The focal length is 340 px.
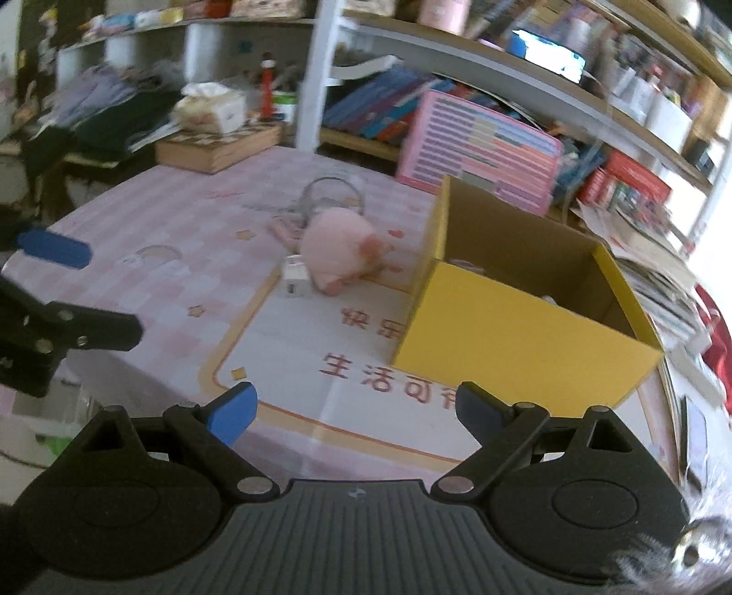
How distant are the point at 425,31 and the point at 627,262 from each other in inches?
22.60

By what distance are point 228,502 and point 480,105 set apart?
29.35 inches

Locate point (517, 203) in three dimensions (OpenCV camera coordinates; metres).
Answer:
(0.331, -0.207, 0.620)

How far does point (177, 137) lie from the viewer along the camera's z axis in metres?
0.530

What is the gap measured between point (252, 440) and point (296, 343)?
0.098 meters

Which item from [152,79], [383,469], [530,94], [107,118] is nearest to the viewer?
[383,469]

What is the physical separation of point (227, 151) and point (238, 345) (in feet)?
1.371

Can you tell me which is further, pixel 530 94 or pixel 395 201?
pixel 530 94

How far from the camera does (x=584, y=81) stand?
1.528 feet

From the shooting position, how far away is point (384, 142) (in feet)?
2.347

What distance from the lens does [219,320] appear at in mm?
299

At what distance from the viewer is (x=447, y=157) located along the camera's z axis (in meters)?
0.621

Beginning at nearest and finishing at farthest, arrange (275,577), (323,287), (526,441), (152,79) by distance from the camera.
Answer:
(275,577)
(526,441)
(323,287)
(152,79)

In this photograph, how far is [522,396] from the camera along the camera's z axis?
0.280 m

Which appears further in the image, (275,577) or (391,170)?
(391,170)

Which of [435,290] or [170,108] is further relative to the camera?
[170,108]

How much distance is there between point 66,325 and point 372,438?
0.215 meters

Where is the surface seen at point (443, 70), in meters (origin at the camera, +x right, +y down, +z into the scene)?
(0.226, -0.596, 0.699)

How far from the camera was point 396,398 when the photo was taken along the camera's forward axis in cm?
27.6

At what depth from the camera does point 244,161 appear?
1.946ft

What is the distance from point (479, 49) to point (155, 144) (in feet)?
2.129

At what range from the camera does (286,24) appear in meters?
0.689

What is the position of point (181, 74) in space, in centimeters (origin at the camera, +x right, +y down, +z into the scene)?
(-40.8, -54.2, 59.1)
